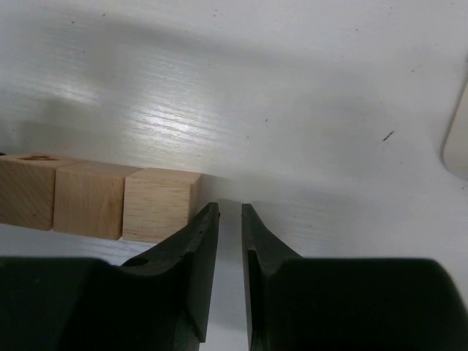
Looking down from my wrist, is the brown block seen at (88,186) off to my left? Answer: yes
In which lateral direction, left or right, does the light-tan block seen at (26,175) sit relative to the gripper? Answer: Left!
